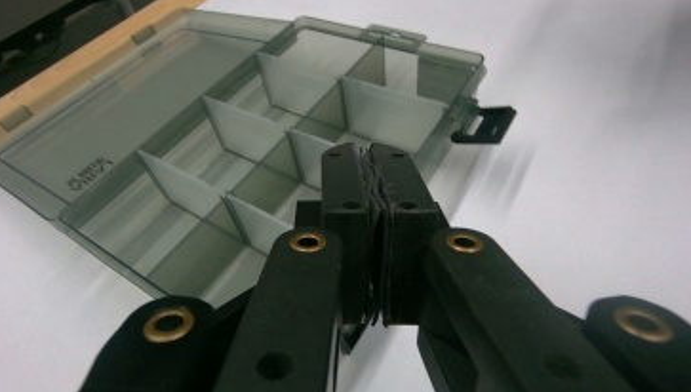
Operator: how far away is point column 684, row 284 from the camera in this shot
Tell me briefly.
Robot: Somewhere near 7.2 in.
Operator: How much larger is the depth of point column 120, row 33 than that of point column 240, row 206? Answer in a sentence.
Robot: That's about 9.6 in.
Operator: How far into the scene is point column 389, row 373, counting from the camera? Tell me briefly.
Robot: Around 6.7 in.
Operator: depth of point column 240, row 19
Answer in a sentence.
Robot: Its depth is about 14.0 in.
